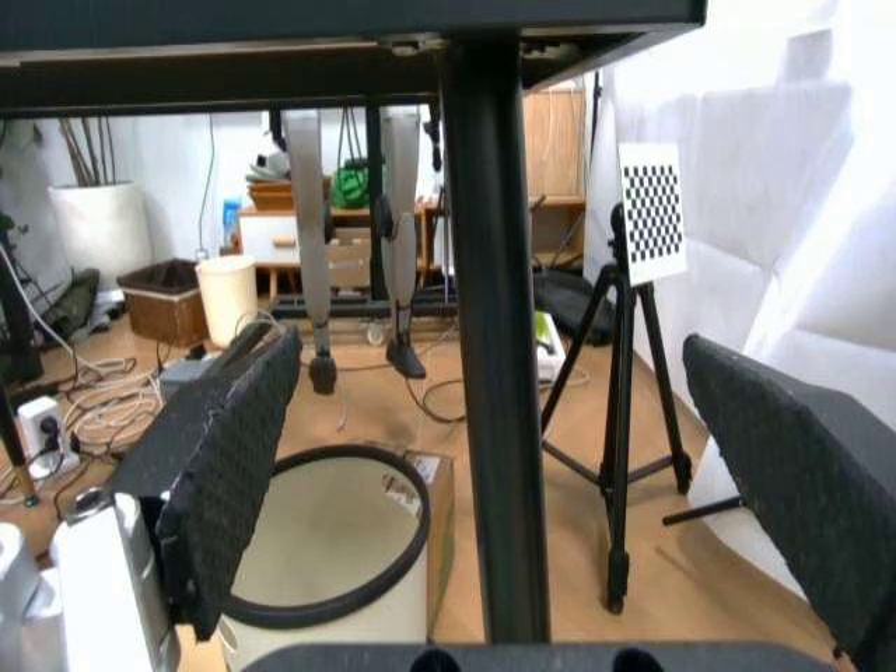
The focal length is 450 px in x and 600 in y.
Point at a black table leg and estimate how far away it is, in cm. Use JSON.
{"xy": [480, 73], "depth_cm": 23.6}
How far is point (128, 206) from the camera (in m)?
2.356
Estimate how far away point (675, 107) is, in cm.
138.2
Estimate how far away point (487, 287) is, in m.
0.261
